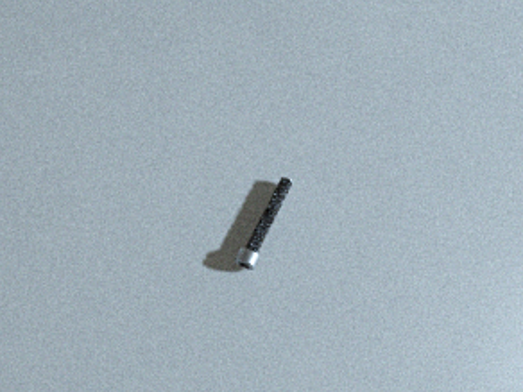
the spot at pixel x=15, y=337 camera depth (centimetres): 19.9
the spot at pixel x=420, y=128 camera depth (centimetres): 29.1
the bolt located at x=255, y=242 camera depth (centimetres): 23.3
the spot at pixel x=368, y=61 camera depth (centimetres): 29.7
